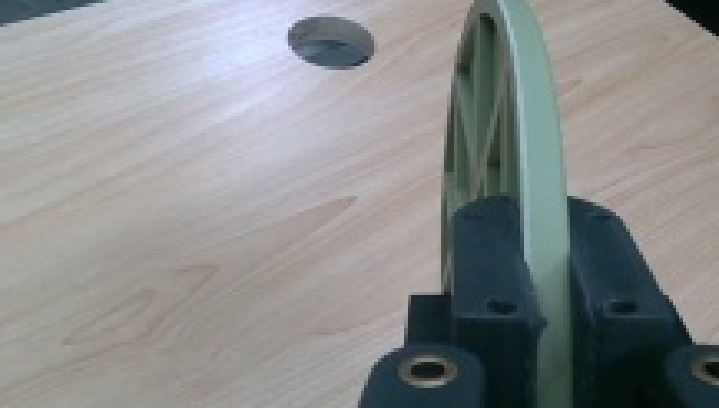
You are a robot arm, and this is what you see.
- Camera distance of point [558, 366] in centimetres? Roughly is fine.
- About 8 cm
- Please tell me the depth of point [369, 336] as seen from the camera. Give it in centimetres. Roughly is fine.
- About 29 cm
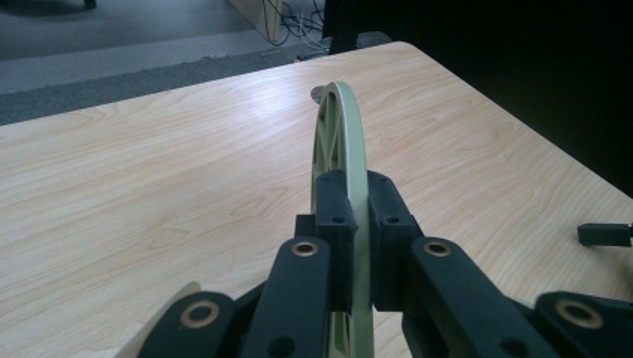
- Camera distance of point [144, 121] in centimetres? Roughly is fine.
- About 34 cm
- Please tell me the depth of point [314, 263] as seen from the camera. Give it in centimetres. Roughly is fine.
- About 7 cm
